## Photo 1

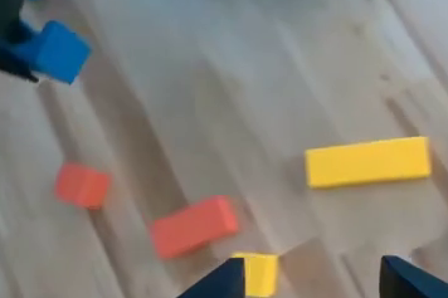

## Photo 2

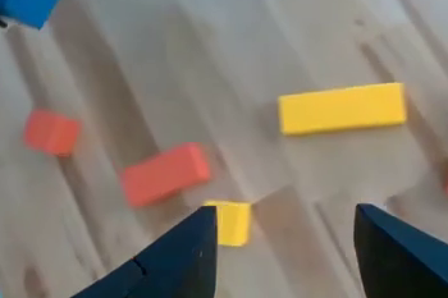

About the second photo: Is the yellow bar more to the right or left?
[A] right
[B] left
A
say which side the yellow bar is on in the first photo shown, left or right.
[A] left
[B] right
B
